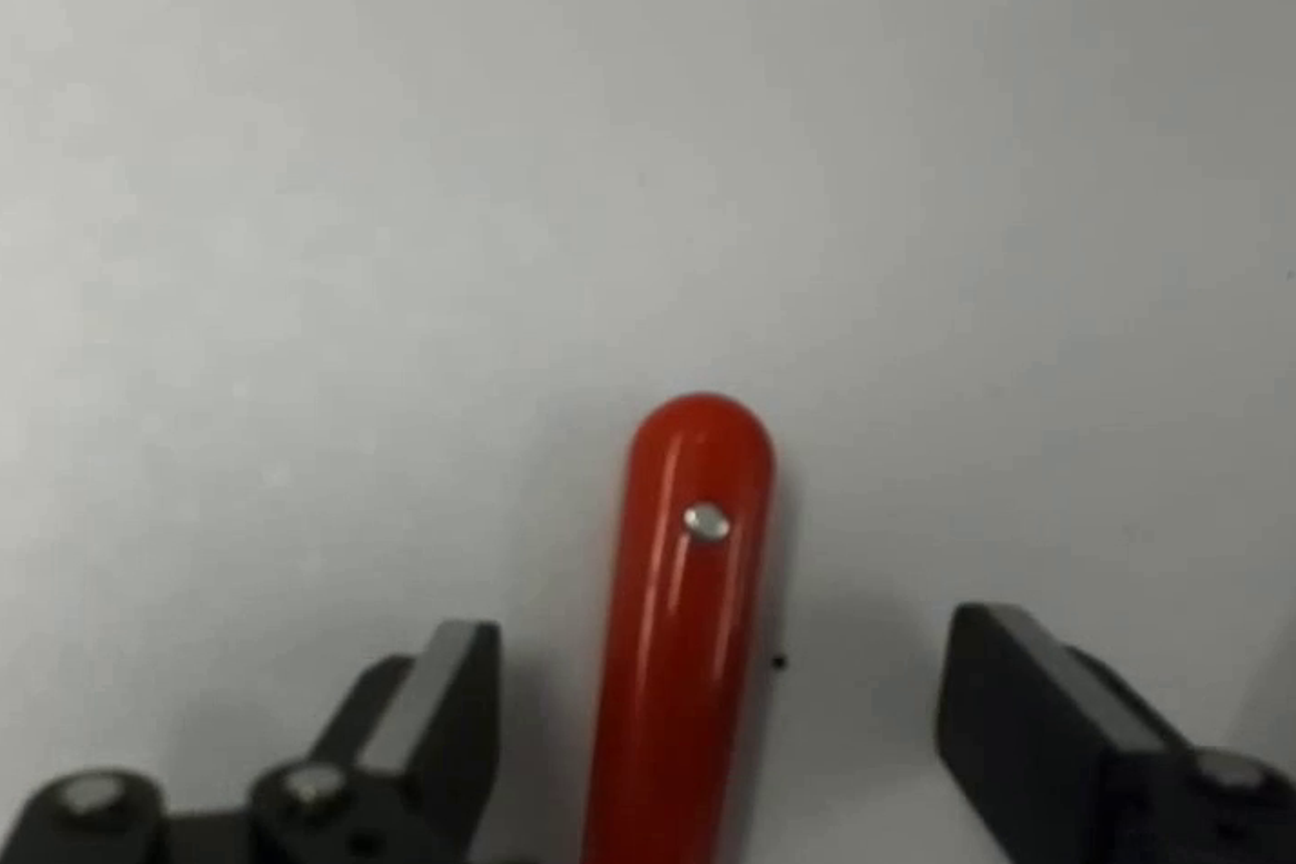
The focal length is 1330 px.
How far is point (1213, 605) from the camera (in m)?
0.173
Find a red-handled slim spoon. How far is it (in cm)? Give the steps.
Position in the image: (681, 657)
Endpoints: (605, 668), (744, 686)
Size in pixels = √((744 - 605)² + (686 - 668)²) = 140 px
Real size ≈ 1.6 cm
Depth = focal length · real size / size in pixels = 1330 · 1.6 / 140 = 15.2 cm
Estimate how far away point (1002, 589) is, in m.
0.172
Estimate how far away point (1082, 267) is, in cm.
17.7
